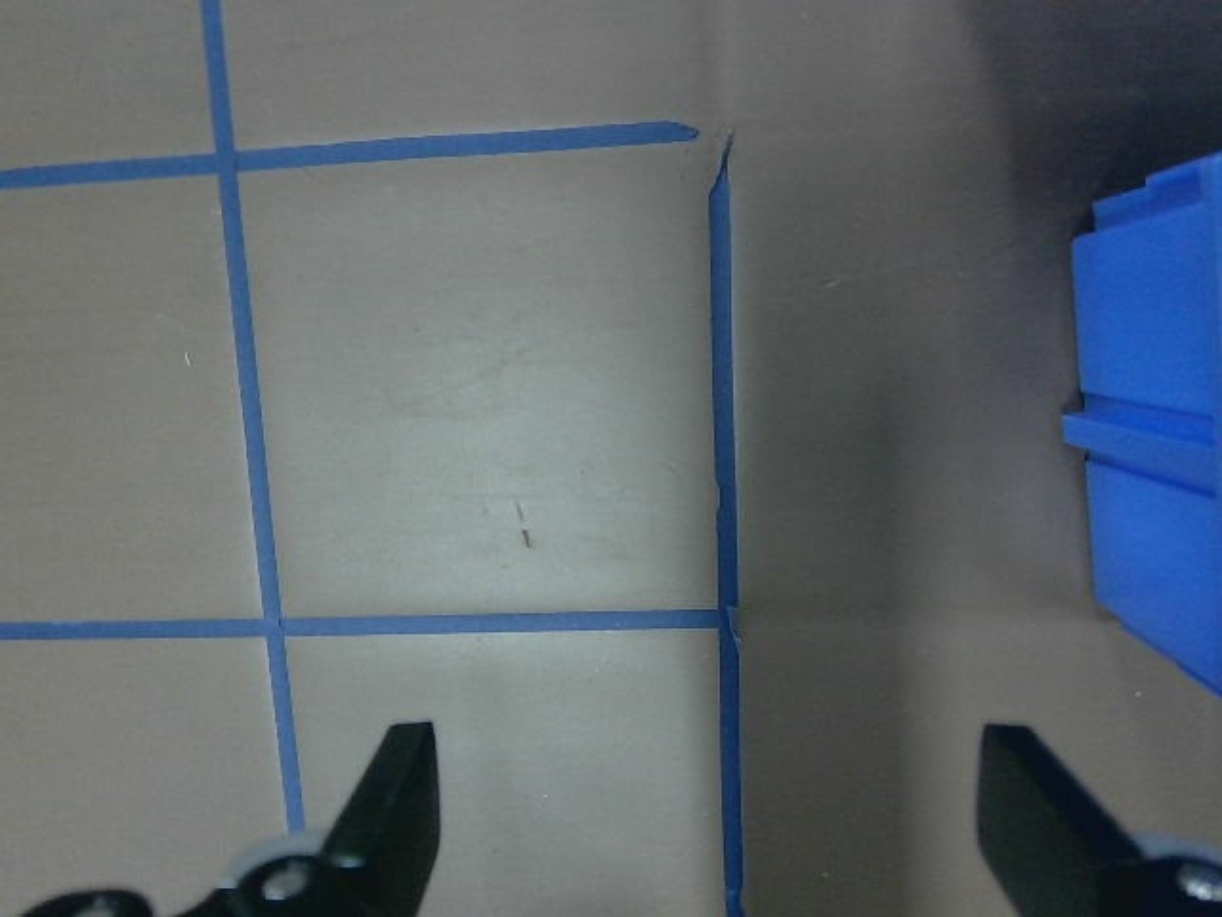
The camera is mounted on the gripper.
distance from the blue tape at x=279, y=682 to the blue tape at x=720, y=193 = 34.2 cm
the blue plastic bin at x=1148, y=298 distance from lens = 34.2 cm
